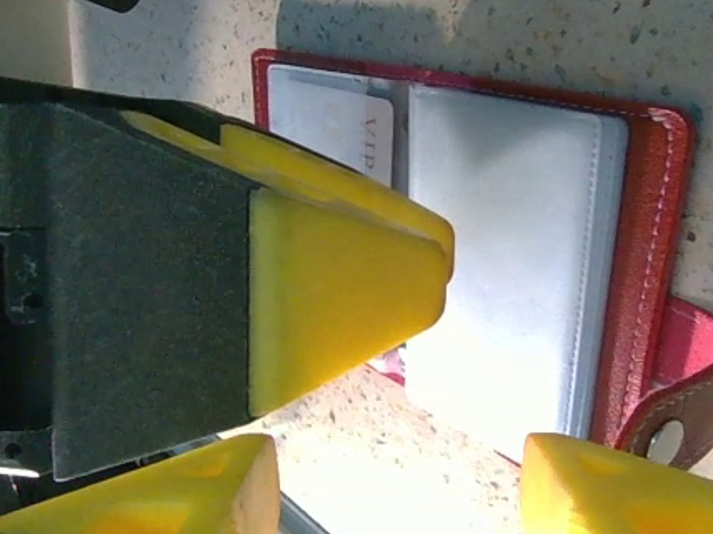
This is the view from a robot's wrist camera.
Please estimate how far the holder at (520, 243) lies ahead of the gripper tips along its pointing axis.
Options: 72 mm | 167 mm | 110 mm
72 mm
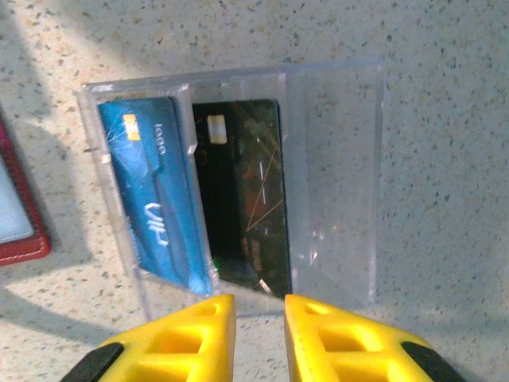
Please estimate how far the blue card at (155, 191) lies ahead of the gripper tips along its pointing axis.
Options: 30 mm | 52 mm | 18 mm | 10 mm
52 mm
